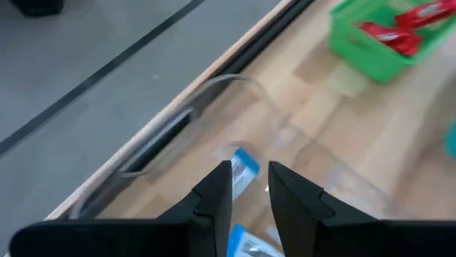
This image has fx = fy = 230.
Query: In this image, how far are the gripper's fingertips from the red candy bar at (x=423, y=15) (cm)? No need to be exact. Digits only.
Result: 34
Query: In gripper coordinates, how is the green basket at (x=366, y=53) offset from the fingertips (cm)? No need to be exact. Digits only. Count right and up and forward as positive.
Result: (+15, +5, +19)
